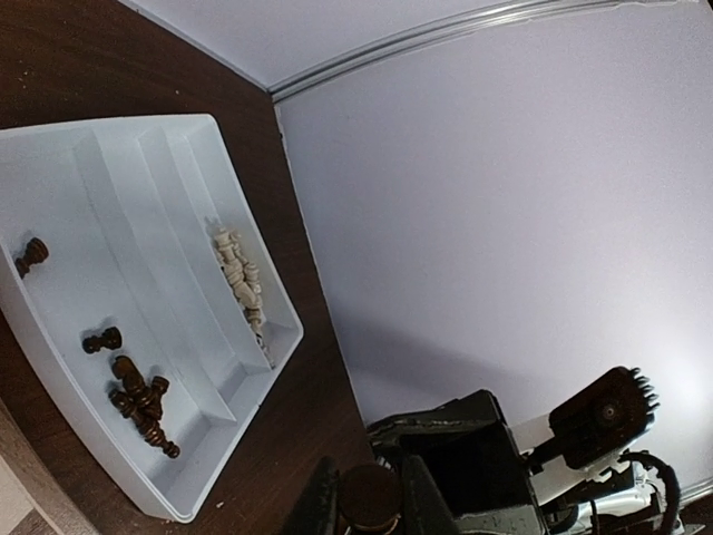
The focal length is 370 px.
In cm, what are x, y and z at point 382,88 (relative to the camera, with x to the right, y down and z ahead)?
(3.0, -34.8, 63.1)

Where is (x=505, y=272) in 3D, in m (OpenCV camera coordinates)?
(0.233, -0.010, 0.602)

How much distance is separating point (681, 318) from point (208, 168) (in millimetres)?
777

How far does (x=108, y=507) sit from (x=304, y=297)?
0.404 meters

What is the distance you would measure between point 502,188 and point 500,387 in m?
0.344

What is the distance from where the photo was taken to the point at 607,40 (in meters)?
0.509

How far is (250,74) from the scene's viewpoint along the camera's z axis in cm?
57.7

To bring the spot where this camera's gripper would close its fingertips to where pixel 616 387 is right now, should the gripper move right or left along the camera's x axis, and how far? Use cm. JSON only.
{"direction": "right", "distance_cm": 12.1}

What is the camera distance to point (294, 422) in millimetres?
429

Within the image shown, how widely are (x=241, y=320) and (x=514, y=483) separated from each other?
274 millimetres

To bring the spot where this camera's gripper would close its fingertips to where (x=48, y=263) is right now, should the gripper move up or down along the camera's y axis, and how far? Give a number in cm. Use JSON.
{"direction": "up", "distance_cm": 6.3}

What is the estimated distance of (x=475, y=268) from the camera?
2.019ft

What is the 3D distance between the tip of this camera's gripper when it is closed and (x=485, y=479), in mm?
107

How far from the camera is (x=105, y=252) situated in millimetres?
235

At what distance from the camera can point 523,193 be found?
58.4 centimetres

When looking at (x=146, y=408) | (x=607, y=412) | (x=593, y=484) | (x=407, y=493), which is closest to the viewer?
(x=407, y=493)

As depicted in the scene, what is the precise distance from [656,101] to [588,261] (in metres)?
0.340

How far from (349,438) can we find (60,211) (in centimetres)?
50.0

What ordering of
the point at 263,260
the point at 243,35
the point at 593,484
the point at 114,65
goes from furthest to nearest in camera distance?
the point at 243,35, the point at 263,260, the point at 114,65, the point at 593,484

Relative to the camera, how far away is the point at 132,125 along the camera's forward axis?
25.0 cm

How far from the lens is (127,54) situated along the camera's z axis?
28.6 centimetres

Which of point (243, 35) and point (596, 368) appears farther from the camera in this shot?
point (596, 368)

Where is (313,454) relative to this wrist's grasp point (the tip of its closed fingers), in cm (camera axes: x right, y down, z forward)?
(-6.9, 17.2, 35.0)

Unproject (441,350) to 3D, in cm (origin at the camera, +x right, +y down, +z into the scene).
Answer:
(13.2, 12.6, 64.0)

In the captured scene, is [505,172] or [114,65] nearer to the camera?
[114,65]

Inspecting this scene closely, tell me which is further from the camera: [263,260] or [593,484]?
[263,260]

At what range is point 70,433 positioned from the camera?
0.565 feet
